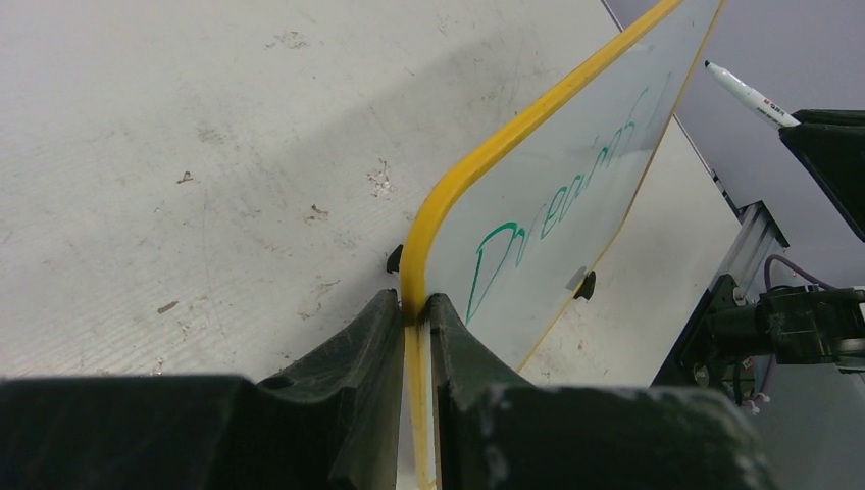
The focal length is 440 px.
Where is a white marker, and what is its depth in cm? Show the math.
Position in the image: (773, 114)
Edges: (705, 65), (788, 126)
Size in the image = √((788 - 705)² + (126 - 65)²) = 103 px
Physical size ≈ 6.2 cm
Distance from the camera = focal length · physical size / size in the image = 440 · 6.2 / 103 = 26.5 cm
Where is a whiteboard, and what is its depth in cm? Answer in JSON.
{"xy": [514, 229], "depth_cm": 18.8}
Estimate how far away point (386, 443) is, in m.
0.104
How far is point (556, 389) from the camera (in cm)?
3.4
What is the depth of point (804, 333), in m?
0.460
